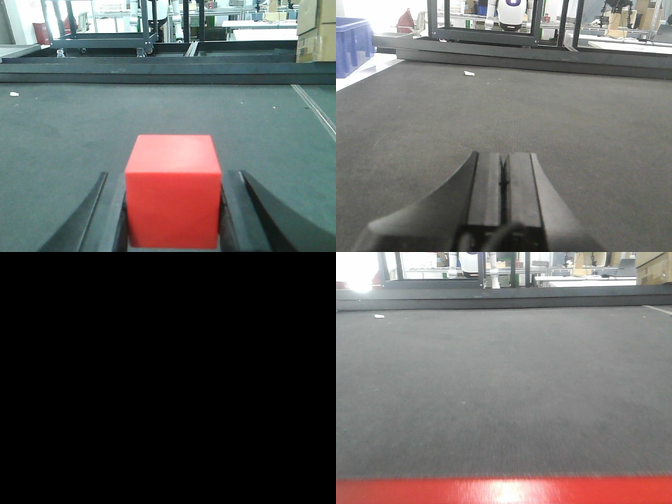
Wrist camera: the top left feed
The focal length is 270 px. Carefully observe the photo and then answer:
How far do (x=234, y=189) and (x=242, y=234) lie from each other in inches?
0.70

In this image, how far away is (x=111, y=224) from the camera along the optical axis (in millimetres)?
91

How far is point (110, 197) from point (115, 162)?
483 mm

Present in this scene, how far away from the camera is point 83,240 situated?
74 mm

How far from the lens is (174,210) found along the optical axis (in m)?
0.097

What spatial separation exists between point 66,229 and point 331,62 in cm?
100.1

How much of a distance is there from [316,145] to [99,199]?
1.975ft

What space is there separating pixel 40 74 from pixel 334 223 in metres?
1.066

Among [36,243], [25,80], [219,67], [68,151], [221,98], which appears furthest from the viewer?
[25,80]

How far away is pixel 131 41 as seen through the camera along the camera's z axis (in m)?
1.623

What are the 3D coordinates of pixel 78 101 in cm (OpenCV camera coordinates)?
(-29.9, -8.3, 89.2)

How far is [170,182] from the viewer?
0.094 meters

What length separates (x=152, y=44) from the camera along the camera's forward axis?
169.7 centimetres

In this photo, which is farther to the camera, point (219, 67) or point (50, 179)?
point (219, 67)

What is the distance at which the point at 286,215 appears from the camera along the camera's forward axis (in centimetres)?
8.1

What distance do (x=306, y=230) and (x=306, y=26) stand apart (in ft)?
3.404

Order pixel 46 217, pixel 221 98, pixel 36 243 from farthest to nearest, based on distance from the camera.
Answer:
pixel 221 98, pixel 46 217, pixel 36 243

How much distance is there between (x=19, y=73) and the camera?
1.083 m

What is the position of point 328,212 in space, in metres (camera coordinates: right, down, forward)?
(0.246, 0.133, 0.416)

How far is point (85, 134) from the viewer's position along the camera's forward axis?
0.687 meters

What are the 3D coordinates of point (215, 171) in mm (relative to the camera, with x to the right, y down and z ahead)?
(17, 16, 93)

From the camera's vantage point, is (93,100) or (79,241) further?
(93,100)

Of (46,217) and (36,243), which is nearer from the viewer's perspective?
(36,243)
